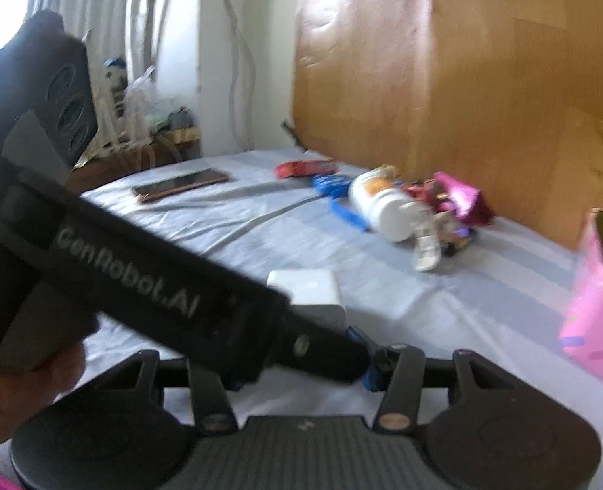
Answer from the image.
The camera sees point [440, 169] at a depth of 475 millimetres.
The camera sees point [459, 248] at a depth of 280 millimetres.
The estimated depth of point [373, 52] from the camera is 471 millimetres.
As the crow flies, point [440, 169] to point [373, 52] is 252 millimetres.
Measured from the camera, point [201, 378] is 73 millimetres away.
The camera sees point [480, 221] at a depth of 362 millimetres.
